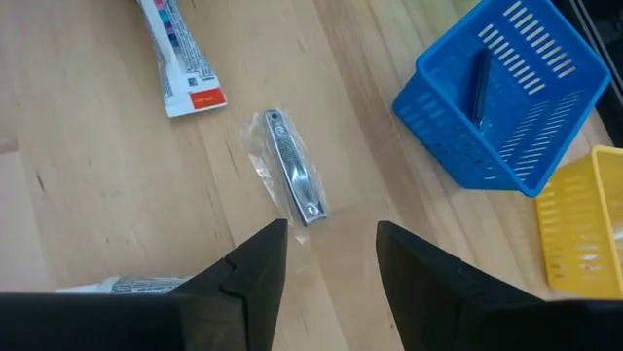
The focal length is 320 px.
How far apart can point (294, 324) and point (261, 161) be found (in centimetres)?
10.1

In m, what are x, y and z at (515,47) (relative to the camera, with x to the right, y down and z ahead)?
(0.179, -0.113, 0.274)

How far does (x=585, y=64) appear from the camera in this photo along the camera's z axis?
25.0 cm

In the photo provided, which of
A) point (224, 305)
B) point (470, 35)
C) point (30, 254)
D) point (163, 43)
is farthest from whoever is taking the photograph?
point (470, 35)

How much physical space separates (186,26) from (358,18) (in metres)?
0.137

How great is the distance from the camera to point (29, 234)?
0.524 feet

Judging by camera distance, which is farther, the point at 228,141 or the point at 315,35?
the point at 315,35

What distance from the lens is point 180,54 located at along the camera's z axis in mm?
192

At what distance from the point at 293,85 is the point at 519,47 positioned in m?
0.204

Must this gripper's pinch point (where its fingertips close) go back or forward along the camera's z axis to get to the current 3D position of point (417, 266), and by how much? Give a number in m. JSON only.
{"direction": "back", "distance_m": 0.033}

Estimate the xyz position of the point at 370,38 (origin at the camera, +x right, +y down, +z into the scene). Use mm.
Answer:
(49, -113, 257)

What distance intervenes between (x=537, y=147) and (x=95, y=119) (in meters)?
0.292

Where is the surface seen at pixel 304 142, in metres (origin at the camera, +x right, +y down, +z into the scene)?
(-0.004, -0.023, 0.217)

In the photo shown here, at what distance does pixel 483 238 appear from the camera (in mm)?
242

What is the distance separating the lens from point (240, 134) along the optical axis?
0.205m

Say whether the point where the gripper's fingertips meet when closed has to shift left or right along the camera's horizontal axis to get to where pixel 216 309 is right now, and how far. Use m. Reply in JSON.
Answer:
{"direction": "left", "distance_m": 0.024}

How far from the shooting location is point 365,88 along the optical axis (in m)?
0.243

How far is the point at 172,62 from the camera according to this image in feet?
0.622

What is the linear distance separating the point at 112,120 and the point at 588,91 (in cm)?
33.8

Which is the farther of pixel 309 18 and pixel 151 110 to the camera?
pixel 309 18

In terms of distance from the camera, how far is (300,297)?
192 mm

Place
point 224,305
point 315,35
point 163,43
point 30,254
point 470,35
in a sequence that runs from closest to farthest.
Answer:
1. point 224,305
2. point 30,254
3. point 163,43
4. point 315,35
5. point 470,35

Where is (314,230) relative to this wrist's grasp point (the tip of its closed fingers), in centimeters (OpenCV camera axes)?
(-0.7, 1.6, 9.5)

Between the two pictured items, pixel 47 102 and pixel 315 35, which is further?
pixel 315 35

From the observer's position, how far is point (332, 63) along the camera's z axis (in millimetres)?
240

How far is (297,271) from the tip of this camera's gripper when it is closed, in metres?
0.096

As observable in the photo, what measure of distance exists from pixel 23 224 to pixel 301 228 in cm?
14.7
